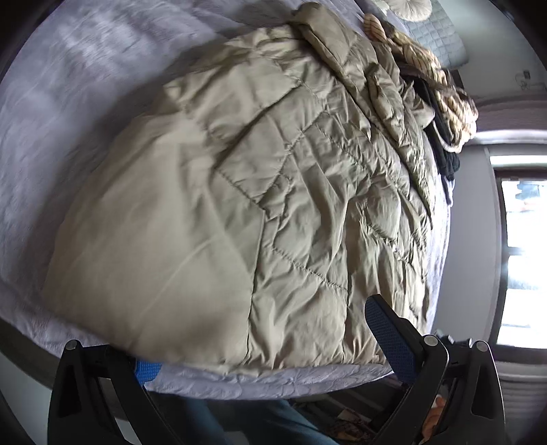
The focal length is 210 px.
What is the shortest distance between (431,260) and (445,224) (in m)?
0.26

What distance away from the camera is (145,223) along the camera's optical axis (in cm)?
7.8

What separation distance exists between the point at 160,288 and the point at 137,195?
41 mm

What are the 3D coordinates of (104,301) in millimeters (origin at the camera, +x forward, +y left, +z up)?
(61, 69, -27)

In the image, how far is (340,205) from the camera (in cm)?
18.1

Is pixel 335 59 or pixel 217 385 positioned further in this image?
pixel 335 59

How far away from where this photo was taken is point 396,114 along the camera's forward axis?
0.26 m

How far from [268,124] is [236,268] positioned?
109 millimetres

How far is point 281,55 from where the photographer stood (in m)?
0.17

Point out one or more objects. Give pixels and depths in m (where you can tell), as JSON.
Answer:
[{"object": "beige quilted puffer jacket", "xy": [260, 178], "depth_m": 0.137}, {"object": "bright window", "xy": [523, 257]}]

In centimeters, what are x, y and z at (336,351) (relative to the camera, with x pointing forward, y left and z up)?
(14.7, -5.0, -9.5)

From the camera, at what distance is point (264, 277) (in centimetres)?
12.3

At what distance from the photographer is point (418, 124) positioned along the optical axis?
37.6 cm

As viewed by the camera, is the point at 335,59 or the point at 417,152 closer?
the point at 335,59

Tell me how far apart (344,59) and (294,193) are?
0.22 meters

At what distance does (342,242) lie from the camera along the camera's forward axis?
0.591ft

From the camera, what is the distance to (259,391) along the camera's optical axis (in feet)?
0.53

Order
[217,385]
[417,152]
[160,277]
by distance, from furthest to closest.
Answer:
[417,152]
[217,385]
[160,277]
